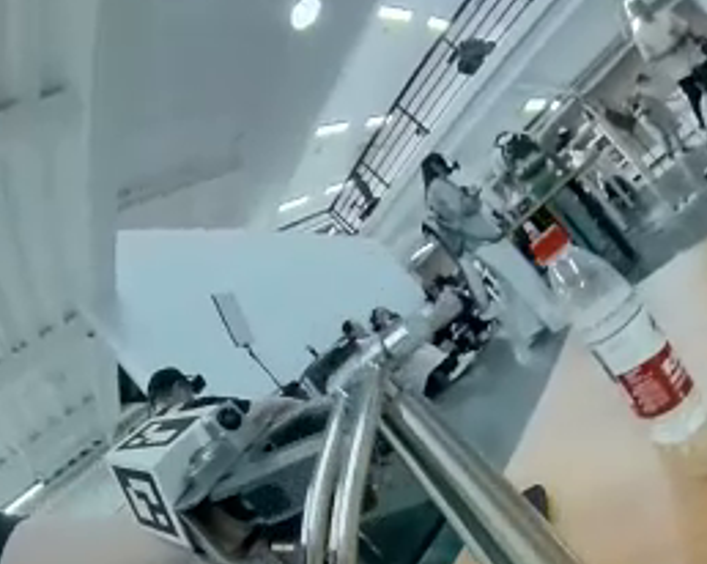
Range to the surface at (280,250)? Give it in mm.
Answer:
The camera is 4394 millimeters from the surface at (280,250).
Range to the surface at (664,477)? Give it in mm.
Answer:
The camera is 294 millimeters from the surface at (664,477).
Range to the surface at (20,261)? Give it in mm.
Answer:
The camera is 2271 millimeters from the surface at (20,261).
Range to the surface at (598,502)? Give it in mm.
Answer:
The camera is 331 millimeters from the surface at (598,502).
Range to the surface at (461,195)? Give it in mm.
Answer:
The camera is 2845 millimeters from the surface at (461,195).
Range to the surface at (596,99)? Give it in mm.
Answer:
The camera is 4846 millimeters from the surface at (596,99).
